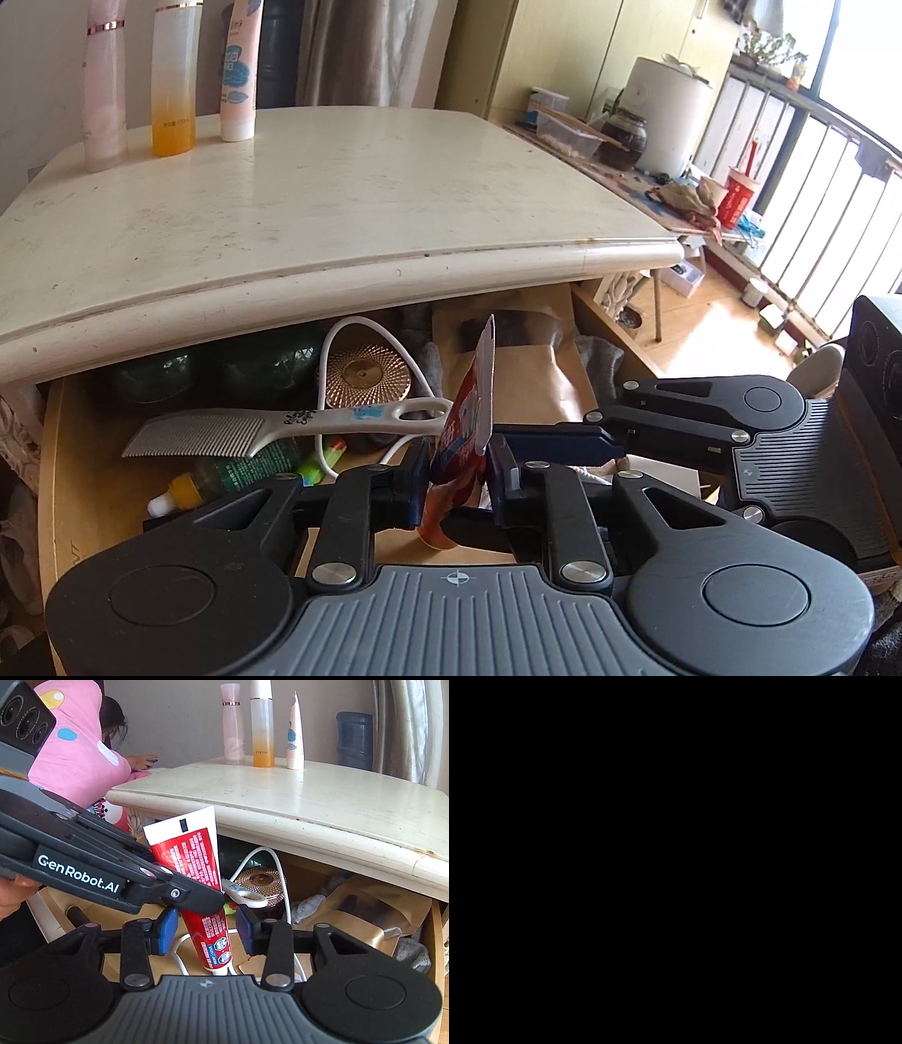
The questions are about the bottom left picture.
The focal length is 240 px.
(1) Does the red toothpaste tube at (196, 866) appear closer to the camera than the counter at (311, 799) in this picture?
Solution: yes
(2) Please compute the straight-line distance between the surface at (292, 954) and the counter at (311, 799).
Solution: 21.2 centimetres
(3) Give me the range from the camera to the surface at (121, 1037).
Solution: 3.6 centimetres
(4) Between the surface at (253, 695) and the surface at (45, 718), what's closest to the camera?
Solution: the surface at (45, 718)
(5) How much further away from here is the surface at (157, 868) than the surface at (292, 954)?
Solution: 4.1 centimetres
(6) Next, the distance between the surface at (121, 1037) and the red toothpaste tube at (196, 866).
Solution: 10.3 centimetres
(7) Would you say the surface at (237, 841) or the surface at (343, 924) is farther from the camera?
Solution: the surface at (237, 841)
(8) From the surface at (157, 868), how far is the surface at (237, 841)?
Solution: 20.5 centimetres
